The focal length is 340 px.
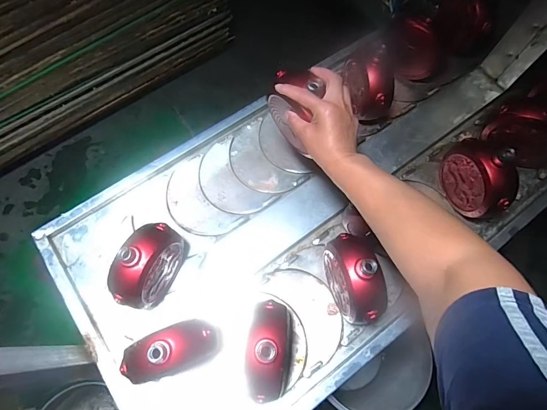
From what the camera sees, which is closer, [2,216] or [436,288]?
[436,288]

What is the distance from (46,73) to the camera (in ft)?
3.889

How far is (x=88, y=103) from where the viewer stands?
138.4 cm

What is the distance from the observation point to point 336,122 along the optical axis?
447 millimetres

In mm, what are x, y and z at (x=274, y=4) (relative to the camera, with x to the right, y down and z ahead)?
(2, -857, 1465)

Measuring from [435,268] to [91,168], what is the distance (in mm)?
1472

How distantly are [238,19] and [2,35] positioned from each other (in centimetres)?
85.9

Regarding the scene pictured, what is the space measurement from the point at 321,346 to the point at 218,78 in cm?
132.3

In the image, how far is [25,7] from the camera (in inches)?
40.02

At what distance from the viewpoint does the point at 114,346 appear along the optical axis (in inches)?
23.47

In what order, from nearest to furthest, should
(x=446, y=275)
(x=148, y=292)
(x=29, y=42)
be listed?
(x=446, y=275) < (x=148, y=292) < (x=29, y=42)

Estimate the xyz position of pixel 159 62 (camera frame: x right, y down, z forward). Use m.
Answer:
(-0.485, -0.605, 1.453)

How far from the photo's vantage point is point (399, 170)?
0.718m

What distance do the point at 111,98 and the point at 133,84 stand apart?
112 millimetres

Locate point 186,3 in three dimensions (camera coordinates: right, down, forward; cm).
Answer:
(-33.6, -77.8, 131.6)

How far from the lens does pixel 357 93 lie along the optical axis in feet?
2.265

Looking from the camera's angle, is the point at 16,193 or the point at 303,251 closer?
the point at 303,251

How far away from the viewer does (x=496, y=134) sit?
0.669 meters

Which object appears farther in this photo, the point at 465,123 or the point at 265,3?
the point at 265,3

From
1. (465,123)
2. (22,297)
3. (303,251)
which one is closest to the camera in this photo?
(303,251)

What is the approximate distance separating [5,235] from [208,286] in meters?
1.161

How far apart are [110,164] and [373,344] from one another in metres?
1.289

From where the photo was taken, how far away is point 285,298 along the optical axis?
2.106 ft
